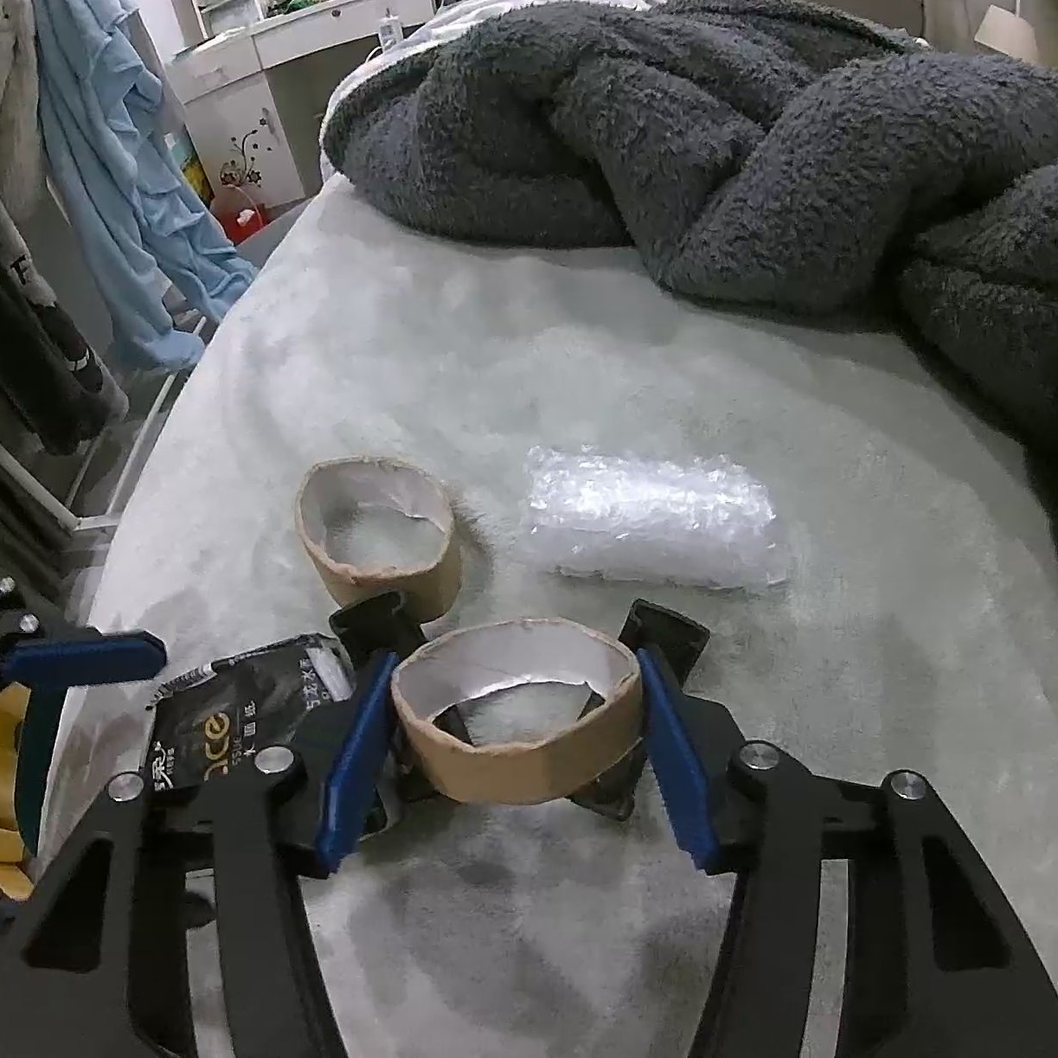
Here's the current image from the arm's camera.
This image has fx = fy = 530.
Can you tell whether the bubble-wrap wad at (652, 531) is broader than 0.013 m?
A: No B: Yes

B

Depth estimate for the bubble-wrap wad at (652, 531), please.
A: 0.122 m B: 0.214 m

A

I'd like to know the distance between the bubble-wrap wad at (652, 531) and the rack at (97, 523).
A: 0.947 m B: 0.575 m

A

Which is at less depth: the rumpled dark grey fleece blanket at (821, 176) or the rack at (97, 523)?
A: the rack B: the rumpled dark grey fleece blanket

B

